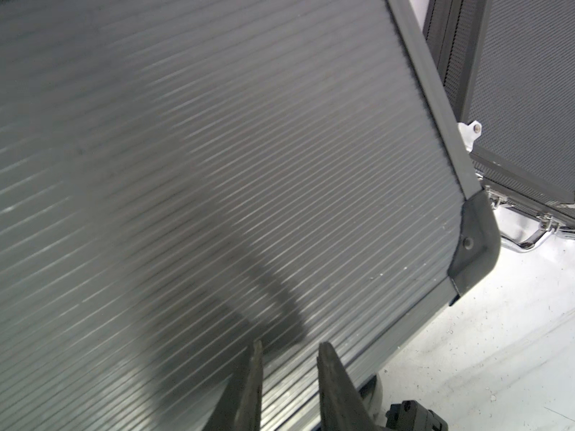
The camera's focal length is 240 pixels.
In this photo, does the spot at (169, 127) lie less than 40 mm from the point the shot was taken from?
No.
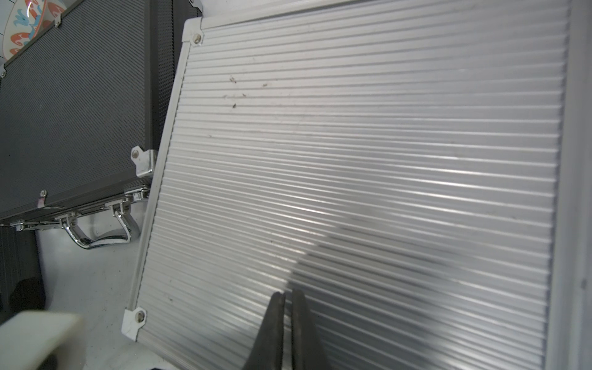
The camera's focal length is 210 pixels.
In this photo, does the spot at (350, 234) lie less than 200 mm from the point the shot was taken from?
Yes.
